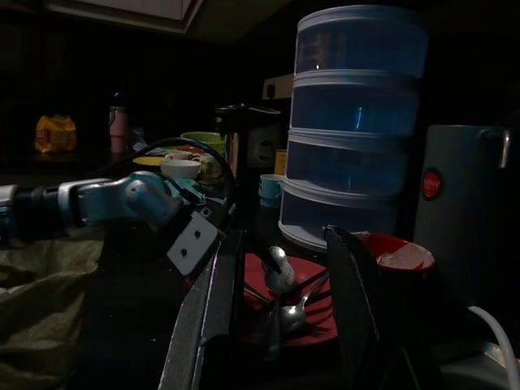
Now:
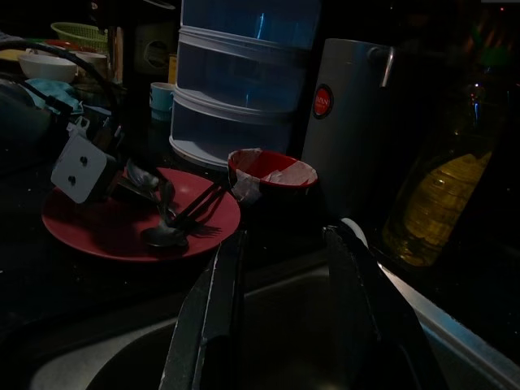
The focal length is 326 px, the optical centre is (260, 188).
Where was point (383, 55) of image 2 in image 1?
[497, 137]
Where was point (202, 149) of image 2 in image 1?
[310, 233]
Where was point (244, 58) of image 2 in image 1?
[348, 149]
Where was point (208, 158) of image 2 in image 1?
[316, 241]
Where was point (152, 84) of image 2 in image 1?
[261, 176]
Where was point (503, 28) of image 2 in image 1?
out of view
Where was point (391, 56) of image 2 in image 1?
[506, 138]
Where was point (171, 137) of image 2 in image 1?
[280, 222]
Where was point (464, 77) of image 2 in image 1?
out of view
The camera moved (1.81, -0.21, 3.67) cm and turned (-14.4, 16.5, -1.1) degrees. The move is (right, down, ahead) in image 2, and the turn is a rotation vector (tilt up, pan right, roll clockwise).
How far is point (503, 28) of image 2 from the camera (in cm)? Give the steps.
In image 1: out of view, so can't triangulate
Estimated depth ~ 35.5 cm
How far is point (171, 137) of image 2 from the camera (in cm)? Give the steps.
In image 1: (280, 222)
Lens distortion: small
Without the rotation = (280, 222) rotated by (14.4, -16.5, 1.1) degrees = (184, 138)
Parallax in x = 184 - 171 = 13 px
Pixels from centre = 184 - 260 = -76 px
Depth = (focal length * move right - pixels from centre * move ahead) / parallax = (326 * 1.81 - (-76) * 3.67) / 13 = (590.06 - (-278.92)) / 13 = 868.98 / 13 = 66.8 cm
